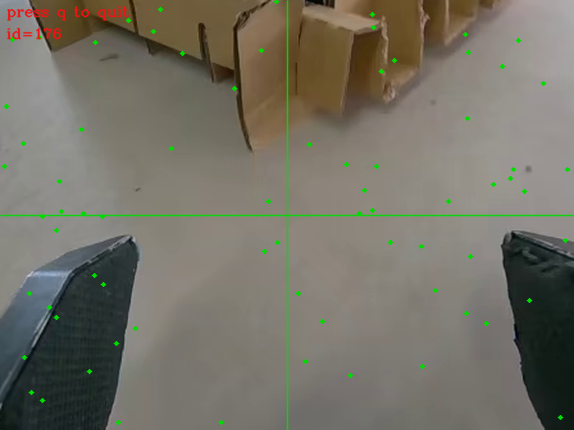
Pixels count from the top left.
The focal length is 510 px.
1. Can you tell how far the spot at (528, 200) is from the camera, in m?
0.149
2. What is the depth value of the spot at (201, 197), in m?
0.157
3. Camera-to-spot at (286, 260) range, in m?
0.137
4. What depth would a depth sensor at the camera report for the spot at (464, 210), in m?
0.148
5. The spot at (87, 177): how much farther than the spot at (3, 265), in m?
0.027
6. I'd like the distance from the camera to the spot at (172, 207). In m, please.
0.154
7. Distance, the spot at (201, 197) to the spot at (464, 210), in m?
0.078
